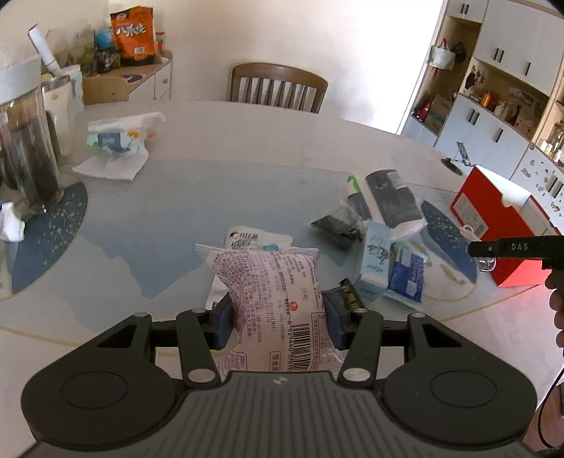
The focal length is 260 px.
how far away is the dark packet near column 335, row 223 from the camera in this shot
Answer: 29.8 centimeters
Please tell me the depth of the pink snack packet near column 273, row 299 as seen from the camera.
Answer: 12.5 centimeters
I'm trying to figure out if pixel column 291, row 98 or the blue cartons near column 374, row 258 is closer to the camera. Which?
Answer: the blue cartons near column 374, row 258
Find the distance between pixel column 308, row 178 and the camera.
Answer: 40.6 centimeters
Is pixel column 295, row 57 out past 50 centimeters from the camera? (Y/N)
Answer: Y
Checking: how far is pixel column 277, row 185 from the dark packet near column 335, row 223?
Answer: 11.7 centimeters
